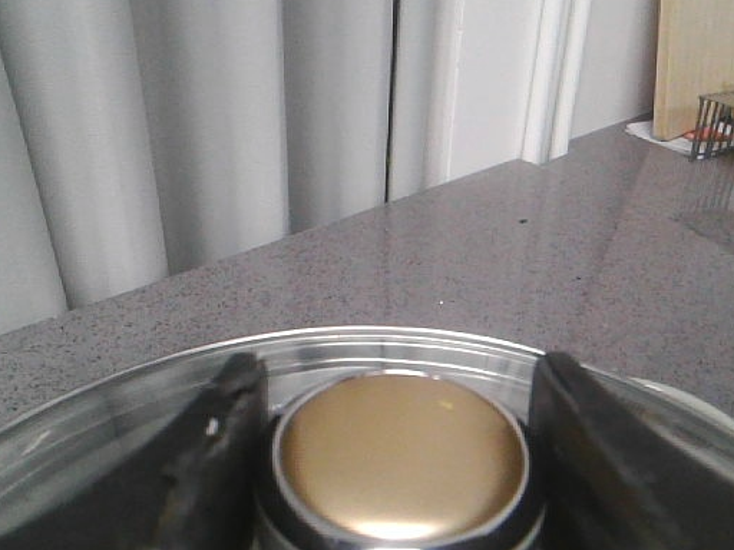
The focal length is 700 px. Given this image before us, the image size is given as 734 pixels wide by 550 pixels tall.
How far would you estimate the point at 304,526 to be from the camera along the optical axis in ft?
0.289

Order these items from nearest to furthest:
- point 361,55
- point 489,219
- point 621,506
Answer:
point 621,506
point 361,55
point 489,219

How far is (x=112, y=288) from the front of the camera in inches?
20.70

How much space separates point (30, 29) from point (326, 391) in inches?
16.18

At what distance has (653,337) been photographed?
48.7 centimetres

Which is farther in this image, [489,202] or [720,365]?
[489,202]

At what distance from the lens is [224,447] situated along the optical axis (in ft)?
0.299

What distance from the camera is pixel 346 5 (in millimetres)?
573

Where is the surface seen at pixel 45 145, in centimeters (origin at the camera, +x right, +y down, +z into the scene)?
(-20.7, -8.4, 46.5)

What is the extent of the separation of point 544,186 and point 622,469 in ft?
2.142

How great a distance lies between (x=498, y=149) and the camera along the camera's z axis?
743 mm

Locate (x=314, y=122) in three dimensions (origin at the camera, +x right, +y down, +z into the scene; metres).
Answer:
(-0.046, -0.135, 0.620)

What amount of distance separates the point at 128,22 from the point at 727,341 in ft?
1.493

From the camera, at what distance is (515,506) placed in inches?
3.60

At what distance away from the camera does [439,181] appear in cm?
71.1

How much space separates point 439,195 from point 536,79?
0.173 meters

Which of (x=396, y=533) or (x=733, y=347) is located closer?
(x=396, y=533)

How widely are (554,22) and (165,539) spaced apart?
0.716m

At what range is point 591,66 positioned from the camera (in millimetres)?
784

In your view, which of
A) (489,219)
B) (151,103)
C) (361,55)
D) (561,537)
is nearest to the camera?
(561,537)

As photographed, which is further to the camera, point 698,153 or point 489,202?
point 698,153

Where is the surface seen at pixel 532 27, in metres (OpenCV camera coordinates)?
(0.168, -0.252, 0.703)

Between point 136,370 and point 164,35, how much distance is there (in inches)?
14.33
